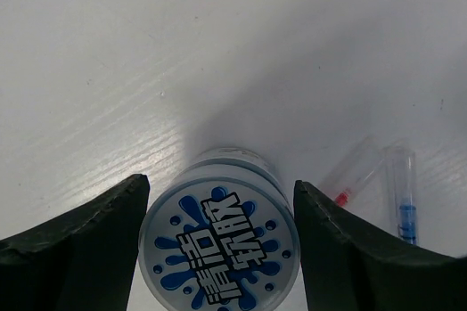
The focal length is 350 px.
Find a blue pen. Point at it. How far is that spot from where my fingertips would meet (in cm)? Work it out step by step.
Where the fingertips would meet: pixel (220, 186), depth ≈ 14.9 cm
Blue pen: pixel (399, 157), depth ≈ 20.0 cm
Ahead = object depth − fingertip depth = 20.0 − 14.9 = 5.1 cm
Right of the fingertips ≈ 10.1 cm
Down from the fingertips ≈ -1.1 cm
Straight-line distance = √(ahead² + right² + down²) = √(5.1² + 10.1² + (-1.1)²) = 11.4 cm
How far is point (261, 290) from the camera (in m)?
0.13
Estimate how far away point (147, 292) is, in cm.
21.6
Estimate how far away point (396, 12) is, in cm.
18.9
